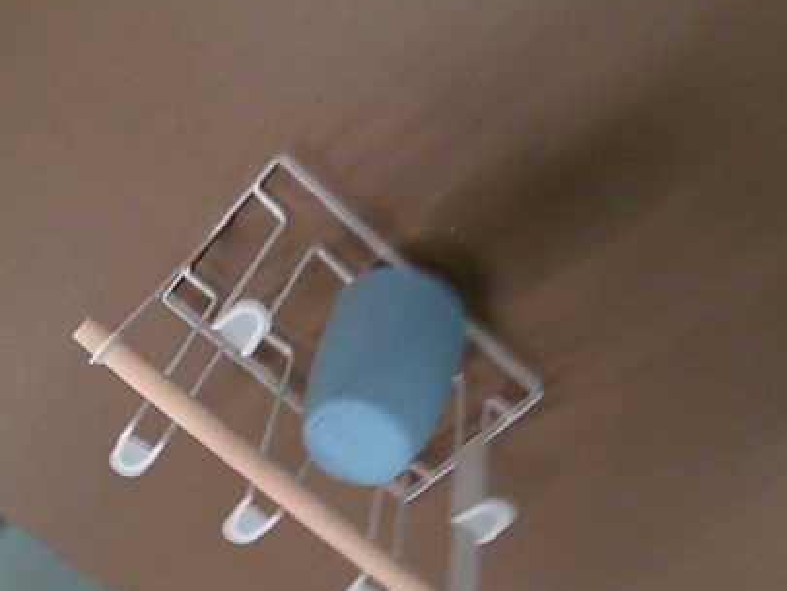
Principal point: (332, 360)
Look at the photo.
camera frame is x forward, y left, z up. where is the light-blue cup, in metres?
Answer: (0.366, -0.028, 0.002)
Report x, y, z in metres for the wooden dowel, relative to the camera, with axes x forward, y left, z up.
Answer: (0.329, 0.106, 0.012)
